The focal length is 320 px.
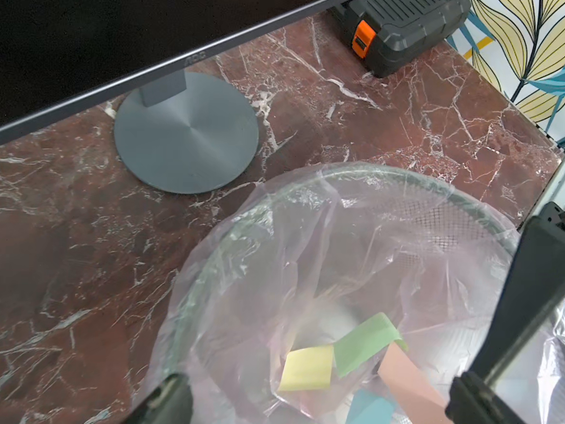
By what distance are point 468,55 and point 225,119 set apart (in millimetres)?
613

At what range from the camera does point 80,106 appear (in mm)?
298

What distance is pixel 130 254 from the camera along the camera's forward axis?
16.98 inches

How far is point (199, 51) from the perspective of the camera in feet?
1.078

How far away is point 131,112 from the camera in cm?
48.7

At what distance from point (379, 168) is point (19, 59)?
0.834 feet

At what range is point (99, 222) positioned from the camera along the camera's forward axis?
1.445ft

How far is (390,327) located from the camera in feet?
0.908

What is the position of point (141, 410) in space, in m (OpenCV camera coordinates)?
(-0.033, 0.044, 0.082)

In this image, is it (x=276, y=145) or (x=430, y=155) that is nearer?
(x=276, y=145)

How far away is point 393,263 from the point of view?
0.839 feet

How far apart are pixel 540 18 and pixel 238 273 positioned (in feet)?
2.502

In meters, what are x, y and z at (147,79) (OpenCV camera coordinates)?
(-0.125, -0.118, 0.319)

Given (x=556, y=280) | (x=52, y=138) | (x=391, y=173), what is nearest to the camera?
(x=556, y=280)

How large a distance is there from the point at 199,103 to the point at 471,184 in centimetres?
47.9

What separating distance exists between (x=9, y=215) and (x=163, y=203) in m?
0.170

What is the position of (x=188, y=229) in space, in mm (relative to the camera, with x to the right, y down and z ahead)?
(-123, 21, 452)

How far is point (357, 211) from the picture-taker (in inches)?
8.56

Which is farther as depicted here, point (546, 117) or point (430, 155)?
point (546, 117)

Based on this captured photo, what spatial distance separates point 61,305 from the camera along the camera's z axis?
0.402m

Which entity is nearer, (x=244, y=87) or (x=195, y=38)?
(x=195, y=38)

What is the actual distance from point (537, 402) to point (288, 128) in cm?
44.8

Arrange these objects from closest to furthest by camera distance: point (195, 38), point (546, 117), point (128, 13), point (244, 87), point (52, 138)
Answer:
point (128, 13) → point (195, 38) → point (52, 138) → point (244, 87) → point (546, 117)
